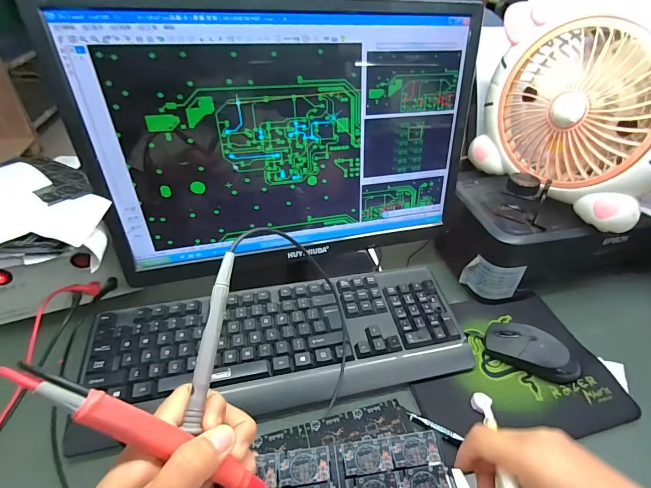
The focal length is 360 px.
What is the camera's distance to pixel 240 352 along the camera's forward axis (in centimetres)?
41.8

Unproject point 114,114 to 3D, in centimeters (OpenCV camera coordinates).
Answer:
(-20.2, -12.5, 37.4)

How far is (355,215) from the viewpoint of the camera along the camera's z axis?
49.0 cm

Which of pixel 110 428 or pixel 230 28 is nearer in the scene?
pixel 110 428

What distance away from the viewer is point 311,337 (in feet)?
1.42

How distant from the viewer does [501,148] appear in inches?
20.69

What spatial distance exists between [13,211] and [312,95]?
330mm

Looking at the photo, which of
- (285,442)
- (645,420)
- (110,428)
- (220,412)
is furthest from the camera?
(645,420)

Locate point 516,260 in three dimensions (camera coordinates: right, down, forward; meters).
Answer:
(0.258, 0.023, 0.467)

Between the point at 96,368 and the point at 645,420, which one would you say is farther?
the point at 645,420

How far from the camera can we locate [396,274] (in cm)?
51.3

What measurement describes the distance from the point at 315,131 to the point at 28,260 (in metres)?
0.33

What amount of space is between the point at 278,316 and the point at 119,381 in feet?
0.58

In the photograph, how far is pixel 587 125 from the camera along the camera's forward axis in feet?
1.42

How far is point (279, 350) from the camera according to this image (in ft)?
1.38

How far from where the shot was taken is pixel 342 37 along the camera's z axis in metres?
0.39

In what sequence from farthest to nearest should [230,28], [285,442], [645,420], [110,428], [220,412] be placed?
[645,420], [230,28], [285,442], [220,412], [110,428]

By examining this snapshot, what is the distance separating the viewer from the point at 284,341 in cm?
42.9

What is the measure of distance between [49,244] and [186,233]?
0.13 m

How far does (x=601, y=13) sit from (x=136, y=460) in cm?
58.9

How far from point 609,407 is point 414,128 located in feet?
1.32

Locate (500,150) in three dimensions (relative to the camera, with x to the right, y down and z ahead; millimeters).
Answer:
(265, -140, 530)

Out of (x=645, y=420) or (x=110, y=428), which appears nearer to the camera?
(x=110, y=428)
